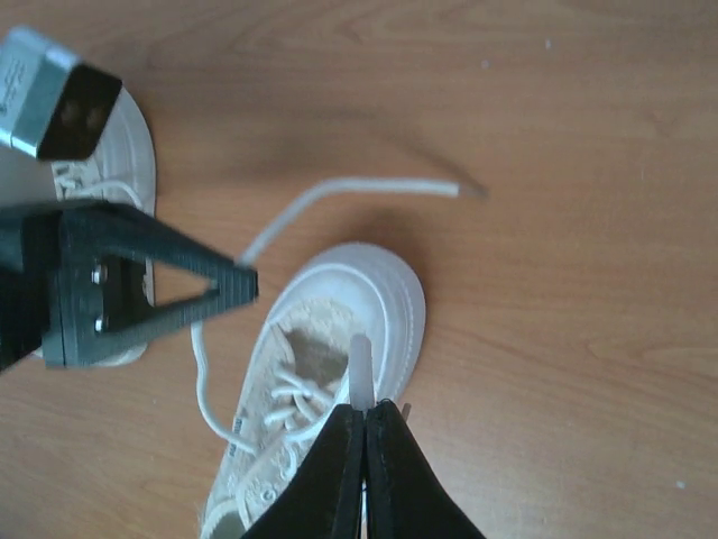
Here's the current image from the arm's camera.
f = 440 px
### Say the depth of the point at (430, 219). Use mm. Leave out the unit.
279

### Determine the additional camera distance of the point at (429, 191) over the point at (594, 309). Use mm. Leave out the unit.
37

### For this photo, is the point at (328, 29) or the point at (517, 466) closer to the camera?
point at (517, 466)

